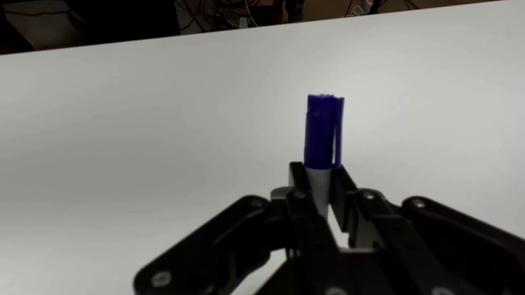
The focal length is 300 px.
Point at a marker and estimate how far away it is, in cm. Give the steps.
Position in the image: (325, 105)
Edge pixels: (304, 155), (340, 157)
Size in pixels = √((340 − 304)² + (157 − 155)²) = 36 px
Actual size ≈ 1.9 cm
Depth = focal length × actual size ÷ size in pixels = 300 × 1.9 ÷ 36 = 15.8 cm
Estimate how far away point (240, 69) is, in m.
0.392
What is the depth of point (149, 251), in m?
0.277
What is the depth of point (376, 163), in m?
0.341
